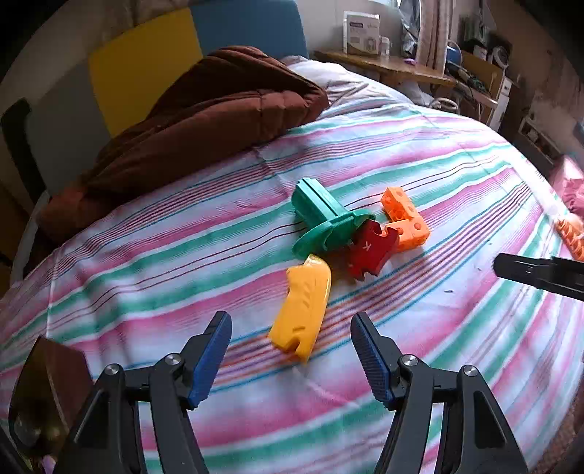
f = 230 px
How far back from the lens is the surface at (334, 98)?
Answer: 374 mm
What is the depth value of the surface at (389, 255)?
Answer: 160 mm
checking depth order, the surface at (168, 251) or the surface at (268, 325) nearer the camera?
Answer: the surface at (268, 325)
Camera-to-surface at (220, 150) range?
Answer: 242 mm
